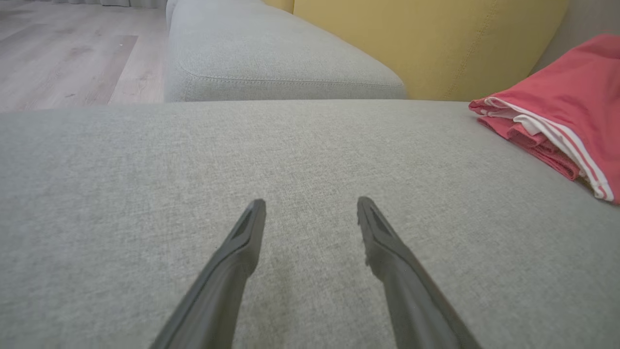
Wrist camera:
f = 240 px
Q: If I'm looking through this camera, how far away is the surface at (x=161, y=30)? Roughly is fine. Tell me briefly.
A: Along the camera's viewing axis, the surface at (x=161, y=30) is 1.89 meters out.
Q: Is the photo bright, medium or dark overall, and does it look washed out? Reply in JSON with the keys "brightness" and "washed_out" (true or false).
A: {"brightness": "medium", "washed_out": true}
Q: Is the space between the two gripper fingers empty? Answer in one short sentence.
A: Yes, nothing is held between the fingers.
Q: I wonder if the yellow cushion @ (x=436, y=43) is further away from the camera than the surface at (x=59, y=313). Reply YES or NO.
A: YES
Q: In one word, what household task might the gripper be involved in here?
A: Tidying
